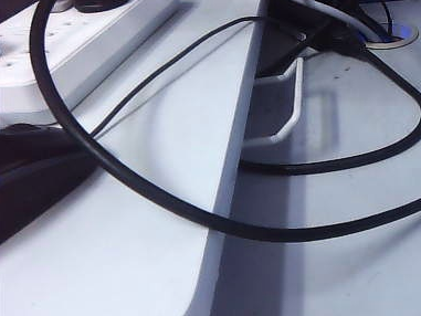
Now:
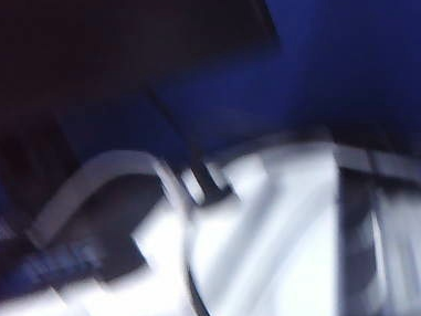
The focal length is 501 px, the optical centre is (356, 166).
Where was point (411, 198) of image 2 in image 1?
[344, 59]
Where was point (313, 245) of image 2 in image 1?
[219, 65]
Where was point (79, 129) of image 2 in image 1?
out of view
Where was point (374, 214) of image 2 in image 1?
[299, 64]
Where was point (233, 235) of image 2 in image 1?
[119, 36]
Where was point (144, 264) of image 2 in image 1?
out of view
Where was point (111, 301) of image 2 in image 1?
out of view
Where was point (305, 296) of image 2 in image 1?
[199, 109]
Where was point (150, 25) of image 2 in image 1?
out of view
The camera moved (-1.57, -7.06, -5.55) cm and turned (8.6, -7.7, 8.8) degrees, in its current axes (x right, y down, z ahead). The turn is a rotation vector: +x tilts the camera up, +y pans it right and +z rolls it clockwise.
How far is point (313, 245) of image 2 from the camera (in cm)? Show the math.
In image 1: (219, 65)
Lens distortion: small
With the camera's turn undone = (219, 65) rotated by (-8.6, 7.7, -8.8) degrees = (283, 159)
Shift in y = 159 - 245 = -86 px
Pixels from centre = 159 - 166 = -7 px
Depth = (focal length × move down - pixels from centre × move ahead) / shift = (501 × (-7.06) - (-7) × (-5.55)) / (-86) = (-3537.06 - 38.85) / (-86) = -3575.91 / (-86) = 41.6 cm
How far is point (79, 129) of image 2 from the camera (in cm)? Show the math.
In image 1: out of view, so can't triangulate
Depth ≈ 58.3 cm
